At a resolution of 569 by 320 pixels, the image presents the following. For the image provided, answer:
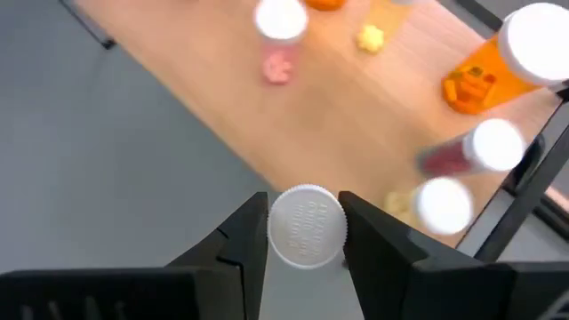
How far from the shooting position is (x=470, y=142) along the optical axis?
0.15 m

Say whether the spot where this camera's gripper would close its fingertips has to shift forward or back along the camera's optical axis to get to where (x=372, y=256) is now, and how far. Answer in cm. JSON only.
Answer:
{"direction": "back", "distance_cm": 3.0}

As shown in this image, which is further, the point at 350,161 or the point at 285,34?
the point at 350,161

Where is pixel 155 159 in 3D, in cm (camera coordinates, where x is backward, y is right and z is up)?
(-34.1, -15.0, -0.1)

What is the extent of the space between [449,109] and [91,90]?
1.274 feet

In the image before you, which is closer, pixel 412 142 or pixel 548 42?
pixel 548 42

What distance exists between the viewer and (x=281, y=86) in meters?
0.21

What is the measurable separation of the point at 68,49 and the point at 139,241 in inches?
10.15

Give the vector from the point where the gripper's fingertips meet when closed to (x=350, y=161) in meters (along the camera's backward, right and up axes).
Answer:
(-0.092, 0.037, 0.017)

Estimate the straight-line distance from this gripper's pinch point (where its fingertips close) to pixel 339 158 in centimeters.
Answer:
9.9

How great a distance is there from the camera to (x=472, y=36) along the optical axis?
224 mm

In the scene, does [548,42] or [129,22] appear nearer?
[548,42]

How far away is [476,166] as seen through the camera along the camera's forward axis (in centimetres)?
14.9

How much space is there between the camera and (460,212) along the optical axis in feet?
0.46

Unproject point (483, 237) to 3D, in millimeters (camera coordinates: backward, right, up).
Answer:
(-336, 236, -92)

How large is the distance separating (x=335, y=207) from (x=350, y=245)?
0.044ft

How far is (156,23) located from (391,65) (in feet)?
0.58

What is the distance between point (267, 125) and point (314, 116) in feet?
0.11

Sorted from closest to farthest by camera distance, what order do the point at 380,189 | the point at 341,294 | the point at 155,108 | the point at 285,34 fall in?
the point at 285,34 < the point at 380,189 < the point at 341,294 < the point at 155,108

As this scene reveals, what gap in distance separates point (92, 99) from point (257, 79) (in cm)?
25.7

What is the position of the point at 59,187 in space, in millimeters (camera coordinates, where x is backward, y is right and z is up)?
(-331, -257, -32)

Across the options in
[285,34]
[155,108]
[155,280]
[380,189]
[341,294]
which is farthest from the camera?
[155,108]

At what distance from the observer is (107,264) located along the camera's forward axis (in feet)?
1.04

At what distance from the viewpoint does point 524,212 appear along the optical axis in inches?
6.59

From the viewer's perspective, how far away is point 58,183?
33.1 centimetres

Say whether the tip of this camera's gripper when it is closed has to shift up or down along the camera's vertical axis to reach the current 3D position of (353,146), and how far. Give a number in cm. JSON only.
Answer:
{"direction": "up", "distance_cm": 2.8}

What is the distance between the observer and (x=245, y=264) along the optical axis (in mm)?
61
